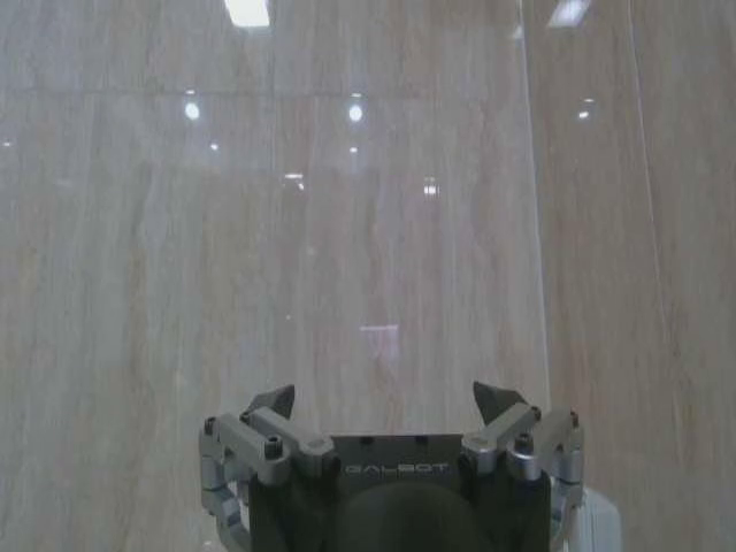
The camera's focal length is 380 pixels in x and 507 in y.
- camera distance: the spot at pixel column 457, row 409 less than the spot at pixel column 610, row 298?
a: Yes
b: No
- b
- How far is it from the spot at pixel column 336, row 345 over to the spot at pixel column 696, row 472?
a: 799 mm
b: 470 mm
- b
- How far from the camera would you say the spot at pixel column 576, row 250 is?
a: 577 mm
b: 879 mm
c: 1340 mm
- a
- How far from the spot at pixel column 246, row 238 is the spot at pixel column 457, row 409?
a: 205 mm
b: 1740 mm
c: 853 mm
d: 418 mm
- d
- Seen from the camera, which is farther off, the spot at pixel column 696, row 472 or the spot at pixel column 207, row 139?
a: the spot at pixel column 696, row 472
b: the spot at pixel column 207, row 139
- b
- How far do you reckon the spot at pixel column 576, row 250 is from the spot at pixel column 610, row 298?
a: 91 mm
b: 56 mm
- a
